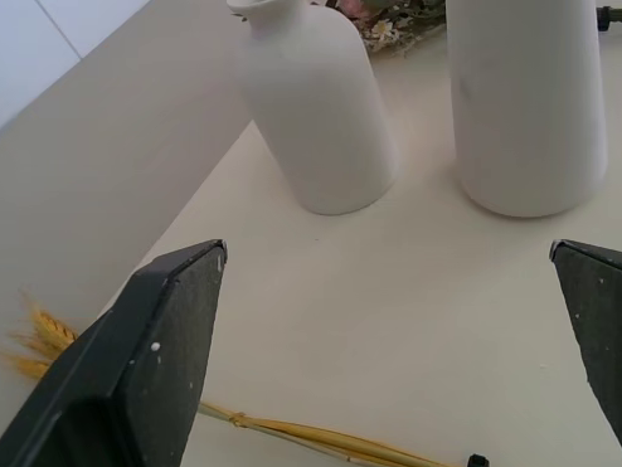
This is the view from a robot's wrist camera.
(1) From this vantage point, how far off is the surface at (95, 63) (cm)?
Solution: 68.4 cm.
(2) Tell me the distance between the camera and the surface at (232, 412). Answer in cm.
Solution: 25.4 cm.
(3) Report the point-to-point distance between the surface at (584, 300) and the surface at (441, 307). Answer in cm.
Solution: 16.6 cm.
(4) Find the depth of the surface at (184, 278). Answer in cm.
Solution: 8.0 cm.
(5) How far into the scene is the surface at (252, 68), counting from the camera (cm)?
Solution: 26.0 cm.
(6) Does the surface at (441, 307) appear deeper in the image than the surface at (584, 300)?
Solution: Yes.
